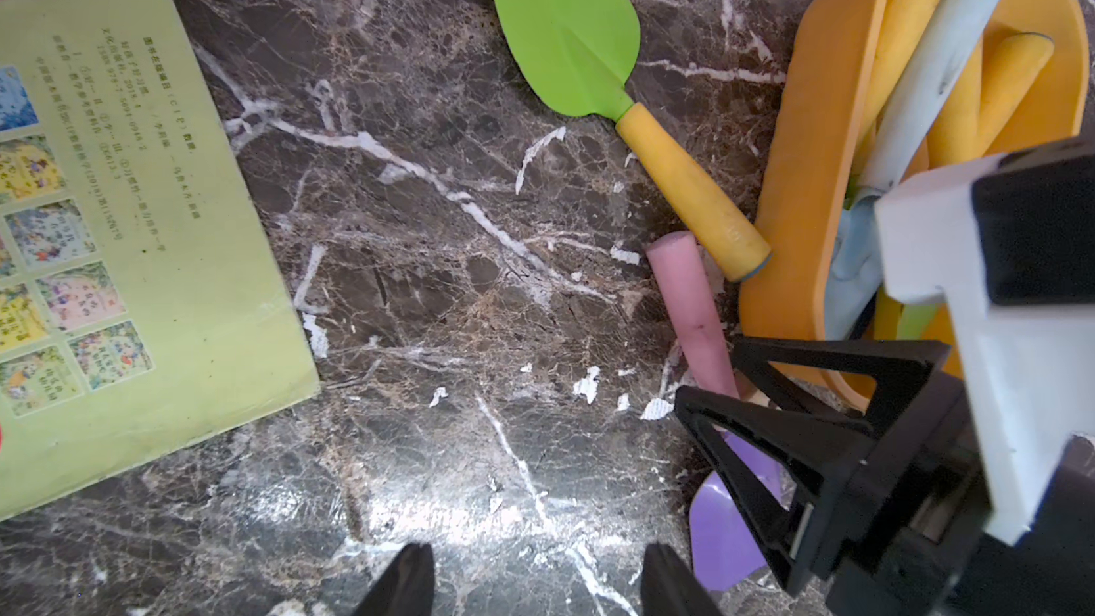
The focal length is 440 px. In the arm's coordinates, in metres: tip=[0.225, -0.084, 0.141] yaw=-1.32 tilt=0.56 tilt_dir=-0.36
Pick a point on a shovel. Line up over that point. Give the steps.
Shovel: pixel (566, 13)
Where the gripper would land: (447, 421)
Offset right in the picture: about 0.057 m
Offset up in the picture: about 0.189 m
Picture right, in the arm's axes = (cos(yaw), sin(yaw)) = (cos(-1.32), sin(-1.32)) = (0.248, -0.969)
Picture up, in the arm's axes = (-sin(yaw), cos(yaw)) = (0.969, 0.248)
Move = offset right * picture right + offset up * picture up = 0.057 * (0.248, -0.969) + 0.189 * (0.969, 0.248) = (0.197, -0.008) m
New position = tip + move = (0.225, -0.084) + (0.197, -0.008) = (0.422, -0.092) m
Distance to move = sqrt(0.197^2 + (-0.008)^2) = 0.197 m
Lined up already (within 0.02 m)? 0.197 >= 0.02, so no
